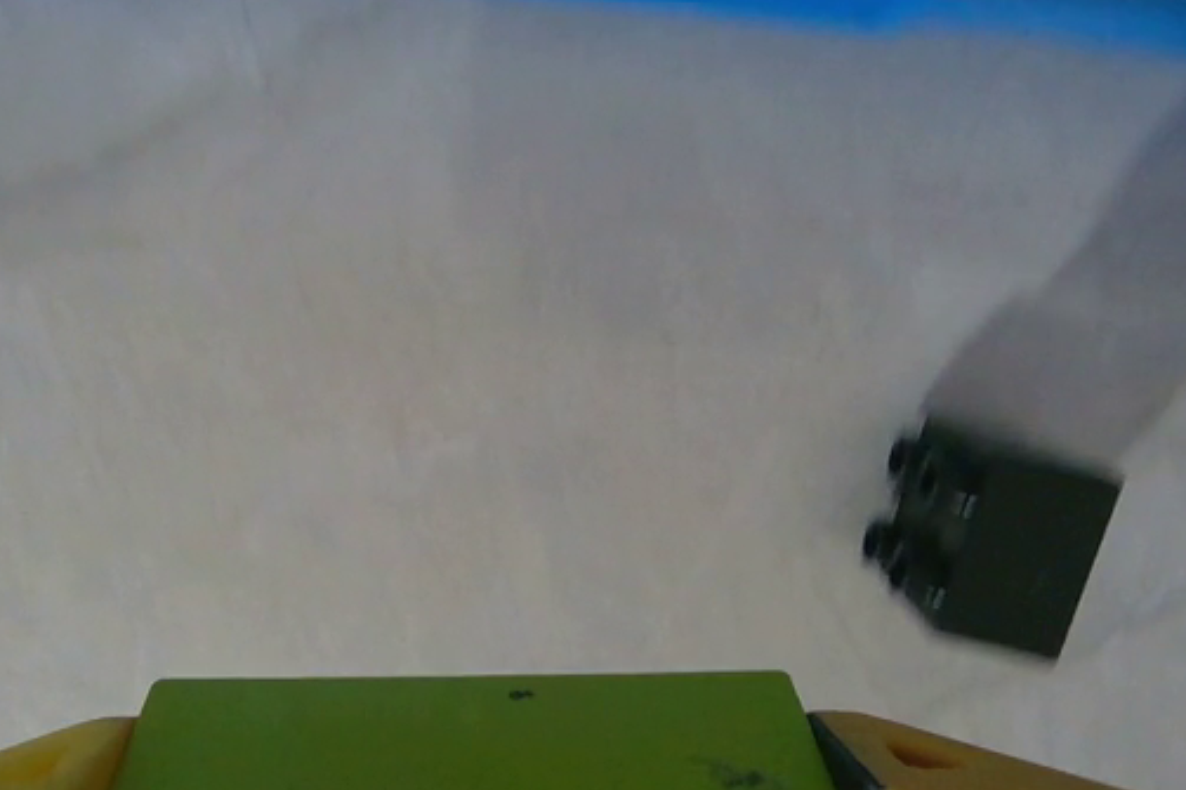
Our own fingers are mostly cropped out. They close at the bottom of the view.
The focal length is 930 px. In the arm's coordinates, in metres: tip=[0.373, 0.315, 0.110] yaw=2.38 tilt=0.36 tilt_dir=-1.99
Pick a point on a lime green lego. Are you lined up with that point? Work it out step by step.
Lime green lego: at (451, 784)
Spot straight below the gripper: (475, 769)
Error right in the image ≈ -0.001 m
Error up in the image ≈ 0.005 m
Image right, in the arm's axes = (cos(yaw), sin(yaw)) = (cos(2.38), sin(2.38)) = (-0.724, 0.690)
Image up, in the arm's axes = (-sin(yaw), cos(yaw)) = (-0.690, -0.724)
Move = error right × image right + error up × image up = -0.001 × (-0.724, 0.690) + 0.005 × (-0.690, -0.724) = (-0.003, -0.004) m
Goal = tip + move = (0.373, 0.315) + (-0.003, -0.004) = (0.370, 0.311) m
Length of the move = √((-0.003)² + (-0.004)²) = 0.005 m
Lined up (within 0.02 m)? 0.005 < 0.02, so yes
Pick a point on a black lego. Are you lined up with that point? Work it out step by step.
Black lego: at (991, 536)
Spot straight below the gripper: (475, 769)
Error right in the image ≈ 0.072 m
Error up in the image ≈ 0.010 m
Image right, in the arm's axes = (cos(yaw), sin(yaw)) = (cos(2.38), sin(2.38)) = (-0.724, 0.690)
Image up, in the arm's axes = (-sin(yaw), cos(yaw)) = (-0.690, -0.724)
Move = error right × image right + error up × image up = 0.072 × (-0.724, 0.690) + 0.010 × (-0.690, -0.724) = (-0.059, 0.042) m
Goal = tip + move = (0.373, 0.315) + (-0.059, 0.042) = (0.314, 0.357) m
Length of the move = √((-0.059)² + 0.042²) = 0.072 m
Lined up (within 0.02 m)? 0.072 ≥ 0.02, so no
